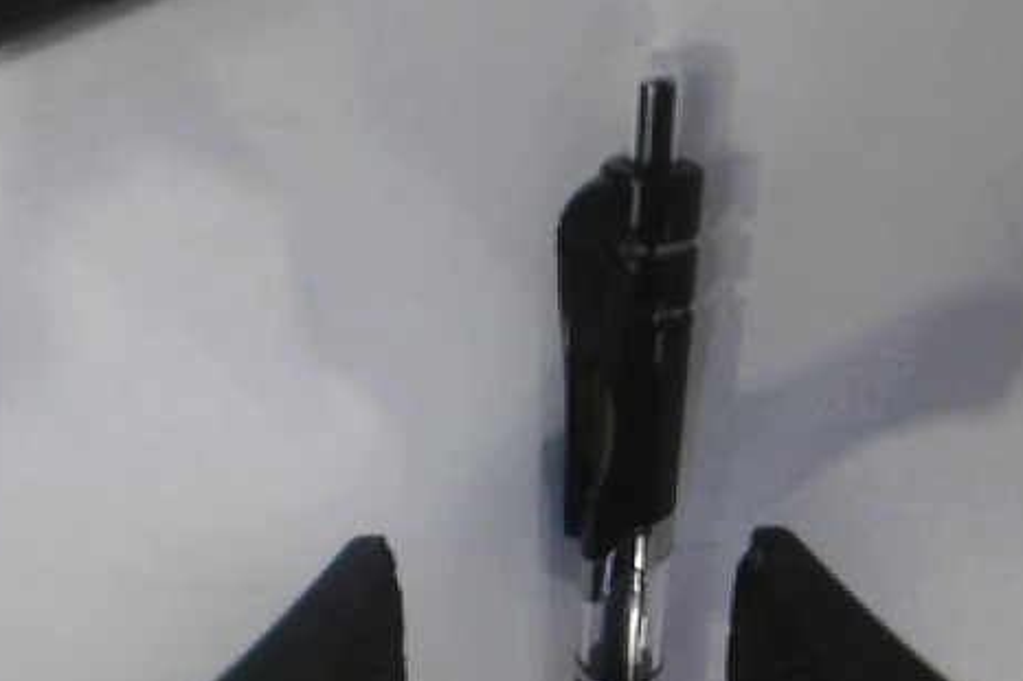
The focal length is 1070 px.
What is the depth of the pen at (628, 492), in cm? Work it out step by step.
Real span ~ 1.3 cm
Endpoints: (565, 488), (677, 496)
Span in the image = sqrt((677 - 565)**2 + (496 - 488)**2) = 112 px
Depth = focal length * real span / span in the image = 1070 * 1.3 / 112 = 12.4 cm
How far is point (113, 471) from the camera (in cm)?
14.3
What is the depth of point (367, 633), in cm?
10.0
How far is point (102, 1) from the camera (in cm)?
11.6
